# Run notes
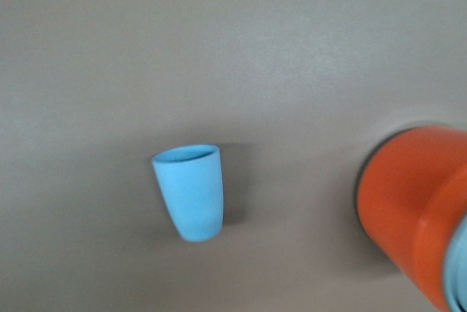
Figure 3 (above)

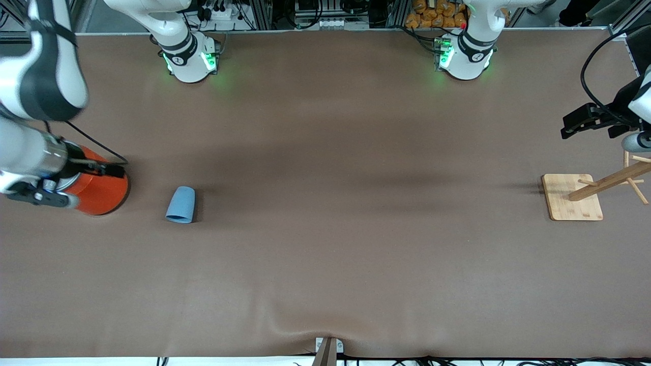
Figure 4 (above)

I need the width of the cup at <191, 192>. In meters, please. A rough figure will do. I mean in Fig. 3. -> About 0.07 meters.
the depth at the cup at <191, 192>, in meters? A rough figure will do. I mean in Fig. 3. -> About 0.37 meters.
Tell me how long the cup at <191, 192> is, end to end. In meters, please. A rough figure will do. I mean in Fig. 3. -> About 0.12 meters.
